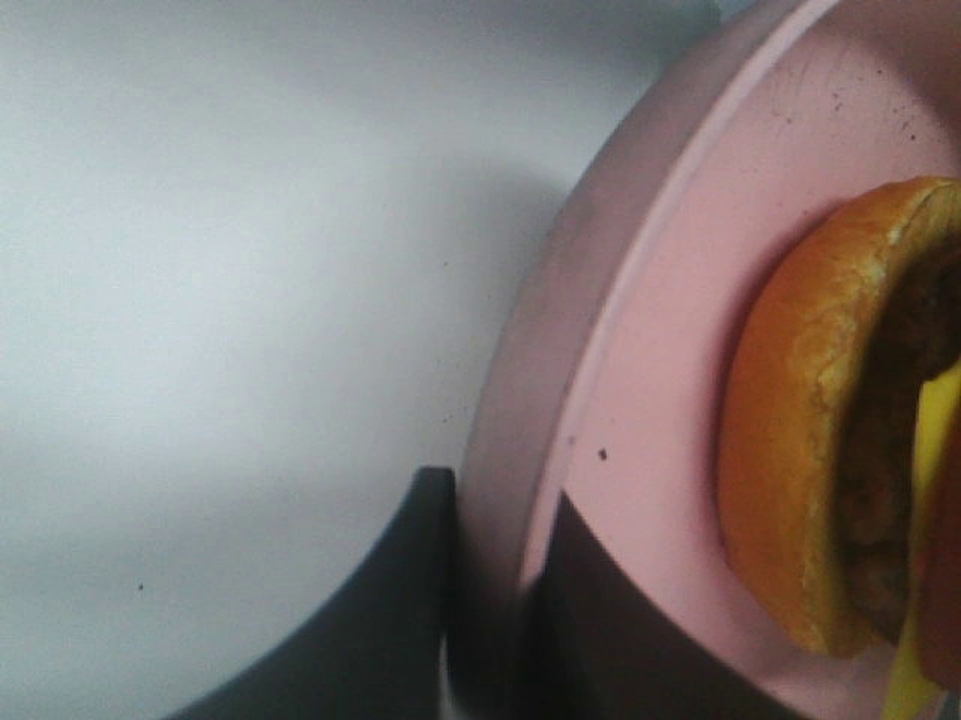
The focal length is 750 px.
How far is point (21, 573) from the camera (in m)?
0.154
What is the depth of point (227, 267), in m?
0.181
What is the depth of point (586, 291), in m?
0.086
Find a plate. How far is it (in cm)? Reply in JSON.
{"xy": [661, 300], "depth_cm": 13.3}
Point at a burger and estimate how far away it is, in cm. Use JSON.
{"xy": [811, 422], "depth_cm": 13.5}
